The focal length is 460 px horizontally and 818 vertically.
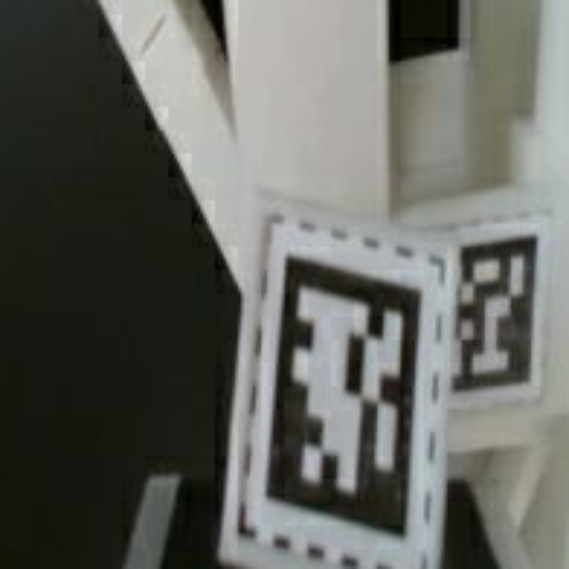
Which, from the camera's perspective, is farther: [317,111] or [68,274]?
[68,274]

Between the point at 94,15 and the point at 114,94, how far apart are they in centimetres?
1.9

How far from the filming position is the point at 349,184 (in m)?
0.095

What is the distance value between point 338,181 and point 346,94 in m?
0.010

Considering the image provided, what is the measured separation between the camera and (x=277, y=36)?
89 mm

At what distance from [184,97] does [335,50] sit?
0.092m

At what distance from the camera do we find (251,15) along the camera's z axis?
8.8cm

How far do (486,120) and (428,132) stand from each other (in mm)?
21

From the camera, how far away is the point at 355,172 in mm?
94

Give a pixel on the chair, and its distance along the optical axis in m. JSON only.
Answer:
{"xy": [309, 120], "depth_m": 0.092}

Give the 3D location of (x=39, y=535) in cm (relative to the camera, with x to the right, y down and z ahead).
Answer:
(-13.8, 7.9, 26.2)

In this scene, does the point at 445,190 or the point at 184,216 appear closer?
the point at 445,190

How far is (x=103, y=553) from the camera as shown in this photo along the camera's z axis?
262mm

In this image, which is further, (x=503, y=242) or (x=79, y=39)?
(x=79, y=39)

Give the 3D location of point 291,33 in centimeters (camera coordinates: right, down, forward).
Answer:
(0.1, -2.7, 8.8)

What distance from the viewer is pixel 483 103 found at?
0.171m

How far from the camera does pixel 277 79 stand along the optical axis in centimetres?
9.1

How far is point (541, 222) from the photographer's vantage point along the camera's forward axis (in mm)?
95
